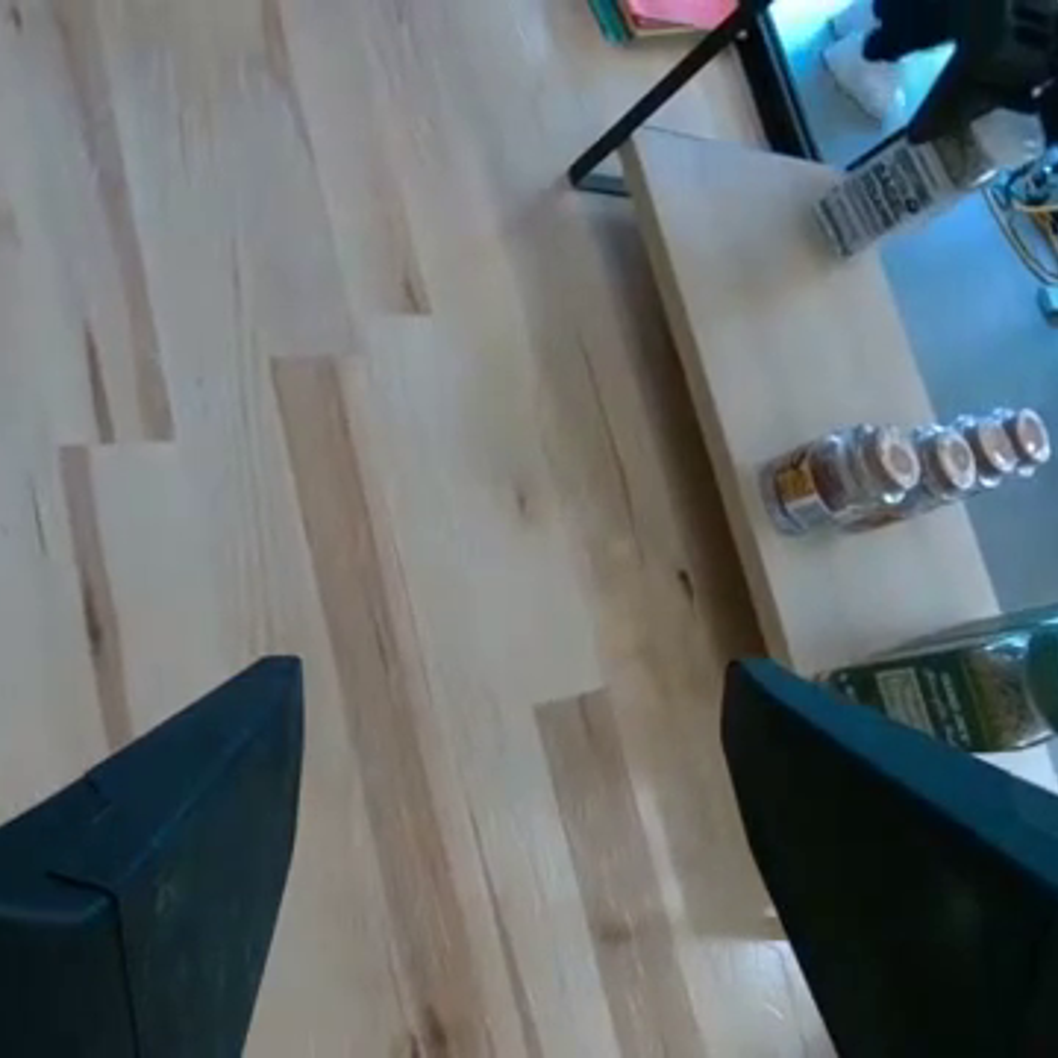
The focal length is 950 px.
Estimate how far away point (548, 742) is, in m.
0.402
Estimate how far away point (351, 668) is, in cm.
36.3
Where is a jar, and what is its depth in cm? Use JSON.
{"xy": [839, 480], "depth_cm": 43.1}
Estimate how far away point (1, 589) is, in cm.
30.4
